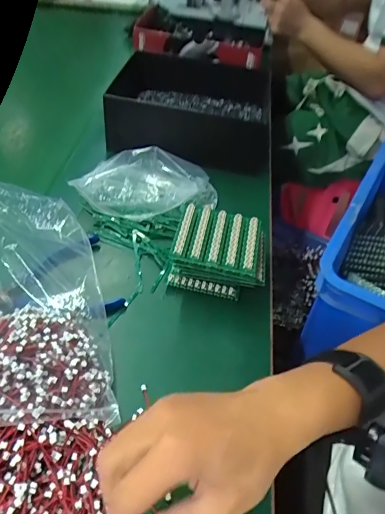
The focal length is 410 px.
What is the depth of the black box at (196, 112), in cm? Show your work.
Opposite edges: (103, 98), (268, 123)
Actual size: about 26.5 cm
Size in pixels = sqrt((268 - 103)^2 + (123 - 98)^2) = 167 px
Depth = focal length * actual size / size in pixels = 410 * 26.5 / 167 = 65.1 cm
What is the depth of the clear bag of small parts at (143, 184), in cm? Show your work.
Opposite edges: (80, 196), (204, 171)
Actual size: about 16.0 cm
Size in pixels = sqrt((204 - 80)^2 + (196 - 171)^2) = 126 px
Depth = focal length * actual size / size in pixels = 410 * 16.0 / 126 = 52.1 cm
